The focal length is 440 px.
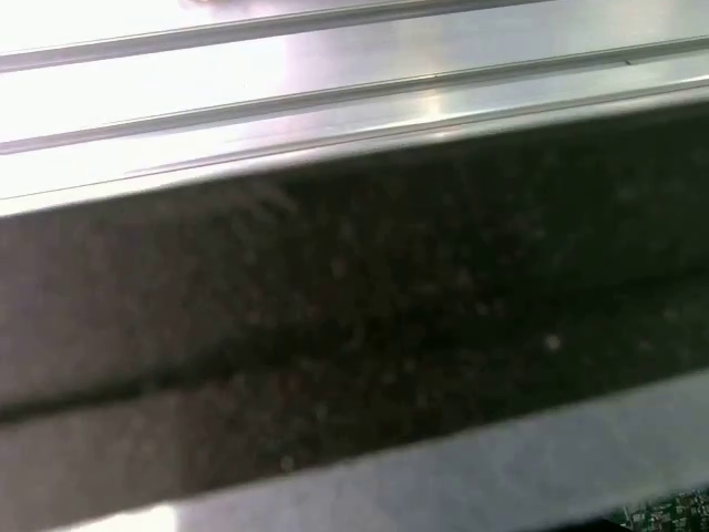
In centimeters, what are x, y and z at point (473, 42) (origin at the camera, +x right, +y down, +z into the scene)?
(5.7, -10.8, 20.5)

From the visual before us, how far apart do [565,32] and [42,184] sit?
0.25m

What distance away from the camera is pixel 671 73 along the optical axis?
21.3cm

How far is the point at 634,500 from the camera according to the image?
0.17 metres

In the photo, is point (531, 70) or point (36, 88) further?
point (531, 70)

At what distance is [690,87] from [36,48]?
304 millimetres

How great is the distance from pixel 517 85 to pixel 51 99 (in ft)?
0.69

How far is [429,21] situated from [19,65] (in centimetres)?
18.2

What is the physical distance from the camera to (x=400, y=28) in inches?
7.98

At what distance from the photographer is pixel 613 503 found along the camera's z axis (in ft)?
0.55

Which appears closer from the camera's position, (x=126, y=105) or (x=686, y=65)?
(x=126, y=105)

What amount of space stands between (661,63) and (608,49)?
28mm

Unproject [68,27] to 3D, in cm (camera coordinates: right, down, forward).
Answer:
(-12.5, -10.7, 18.9)

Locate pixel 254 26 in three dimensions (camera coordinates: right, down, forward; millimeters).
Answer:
(-45, -111, 197)

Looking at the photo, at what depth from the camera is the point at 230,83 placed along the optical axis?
0.20 m

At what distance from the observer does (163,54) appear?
0.19 m

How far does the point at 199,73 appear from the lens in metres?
0.19

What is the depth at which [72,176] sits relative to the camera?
0.611 feet

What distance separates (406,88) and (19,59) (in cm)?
16.8

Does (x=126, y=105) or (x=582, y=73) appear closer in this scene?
(x=126, y=105)

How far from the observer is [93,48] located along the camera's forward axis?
7.47 inches
